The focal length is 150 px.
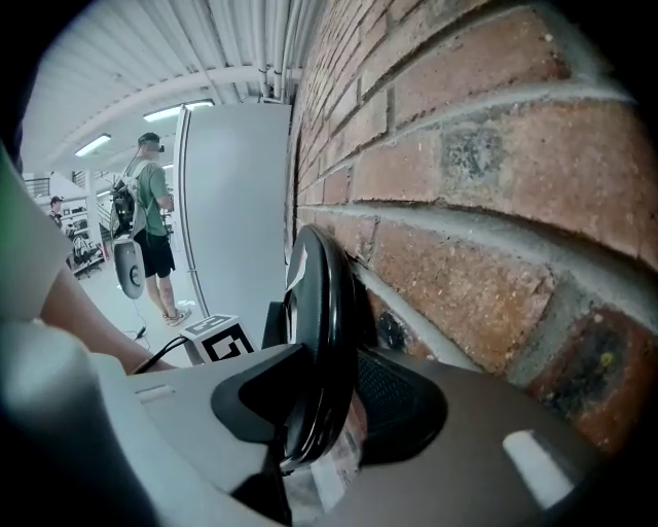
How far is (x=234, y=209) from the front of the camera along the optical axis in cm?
63.8

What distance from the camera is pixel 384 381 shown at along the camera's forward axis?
6.7 centimetres

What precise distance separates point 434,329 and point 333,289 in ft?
0.219

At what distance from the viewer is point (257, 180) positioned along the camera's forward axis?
2.039 feet

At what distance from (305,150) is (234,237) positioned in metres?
0.507

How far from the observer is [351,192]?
0.531ft

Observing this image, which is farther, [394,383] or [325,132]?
[325,132]

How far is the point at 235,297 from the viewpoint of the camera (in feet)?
2.623

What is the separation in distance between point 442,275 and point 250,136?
859 mm

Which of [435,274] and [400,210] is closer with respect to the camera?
[435,274]

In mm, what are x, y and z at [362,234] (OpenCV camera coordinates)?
(31, -32, 144)

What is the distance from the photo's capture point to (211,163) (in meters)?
0.521

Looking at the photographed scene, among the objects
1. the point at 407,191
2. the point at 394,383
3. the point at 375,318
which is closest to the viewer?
the point at 394,383

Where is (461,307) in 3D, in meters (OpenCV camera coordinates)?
(0.060, 0.018, 0.057)

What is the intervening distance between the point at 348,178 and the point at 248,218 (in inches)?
26.04

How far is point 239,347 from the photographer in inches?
6.08

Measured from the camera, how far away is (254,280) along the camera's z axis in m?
0.797

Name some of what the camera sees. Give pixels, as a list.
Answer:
- person [152, 222]
